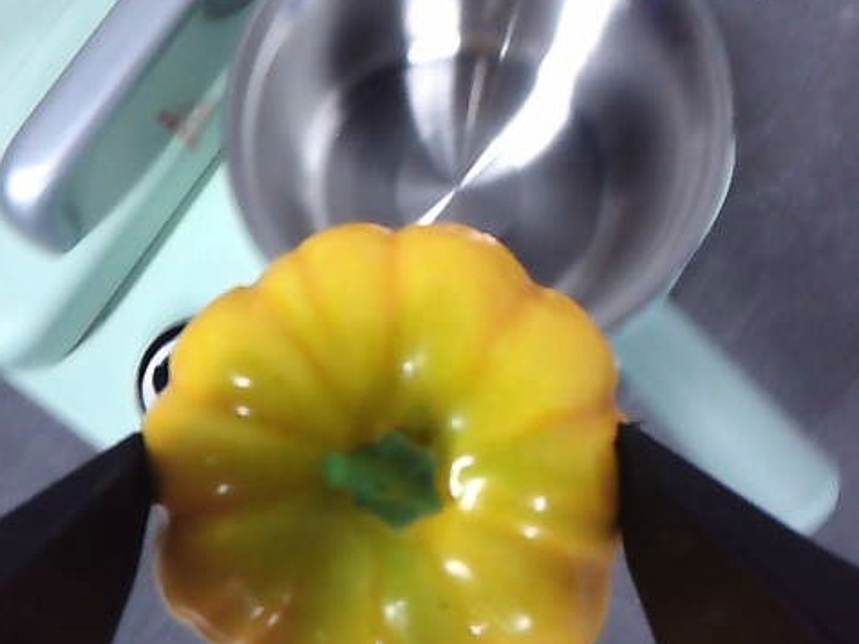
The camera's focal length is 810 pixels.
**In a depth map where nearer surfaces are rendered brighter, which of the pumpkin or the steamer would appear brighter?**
The pumpkin.

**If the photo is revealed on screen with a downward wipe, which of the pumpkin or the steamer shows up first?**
The steamer.

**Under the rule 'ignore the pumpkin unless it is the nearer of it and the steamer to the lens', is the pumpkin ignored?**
No.

